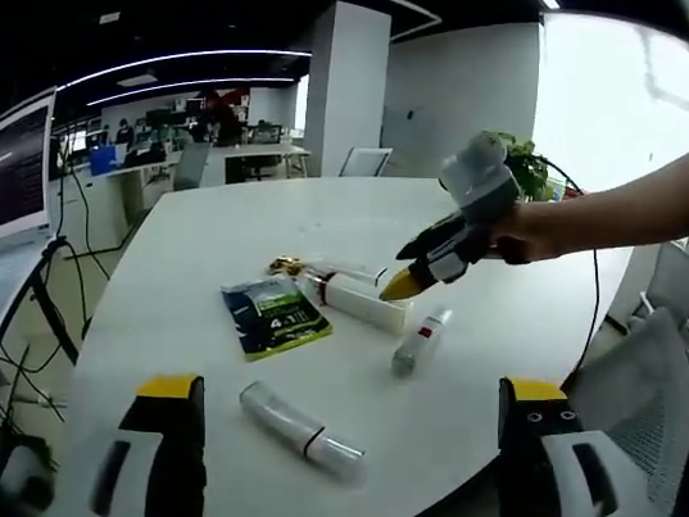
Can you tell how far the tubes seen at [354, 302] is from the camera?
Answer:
0.363 meters
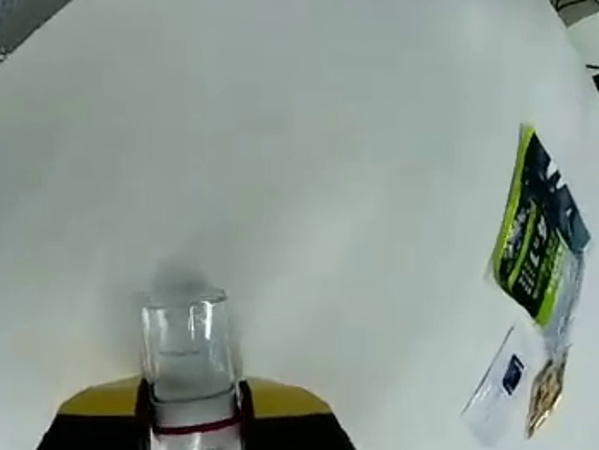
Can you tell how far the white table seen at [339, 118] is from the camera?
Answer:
0.151 meters
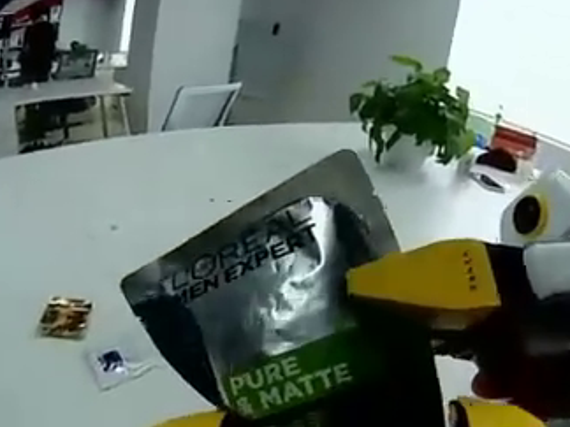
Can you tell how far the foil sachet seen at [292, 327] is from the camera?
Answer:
0.115 meters
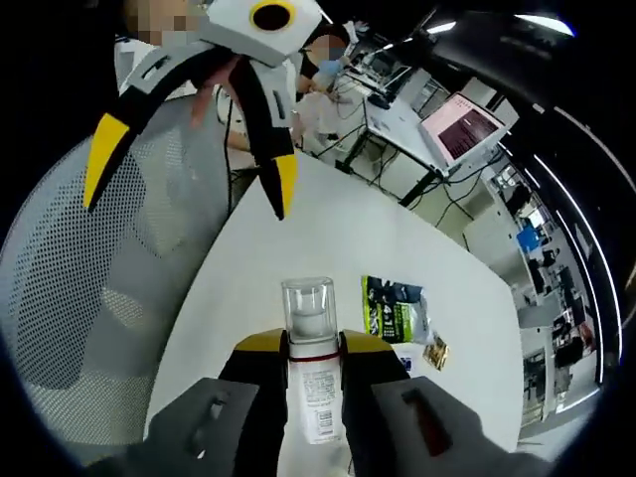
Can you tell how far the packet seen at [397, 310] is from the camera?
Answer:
0.319 meters
